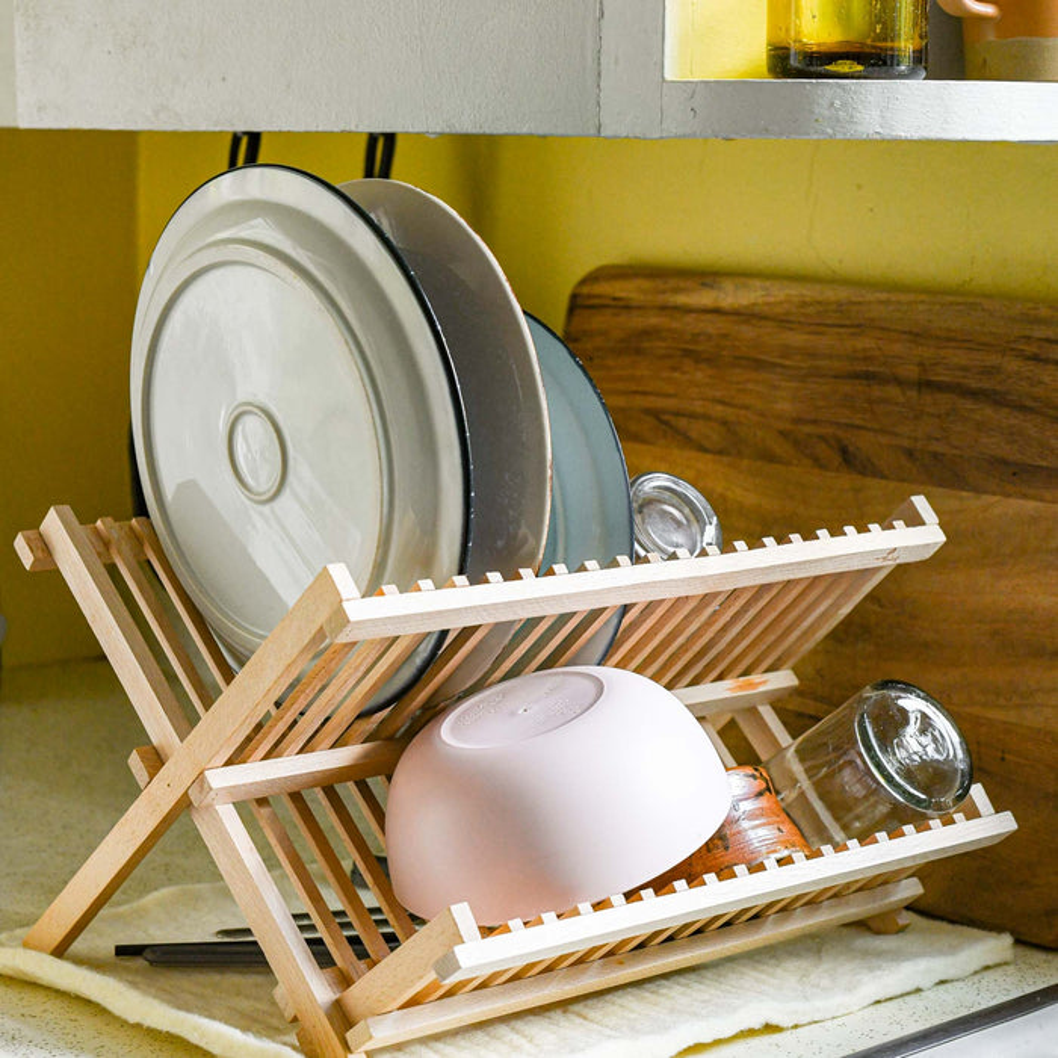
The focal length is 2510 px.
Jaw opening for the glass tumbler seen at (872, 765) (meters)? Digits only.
0.07
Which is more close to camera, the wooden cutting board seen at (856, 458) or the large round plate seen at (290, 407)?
large round plate
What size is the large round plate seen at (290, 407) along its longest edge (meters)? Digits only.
0.26
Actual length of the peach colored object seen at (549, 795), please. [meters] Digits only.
0.15
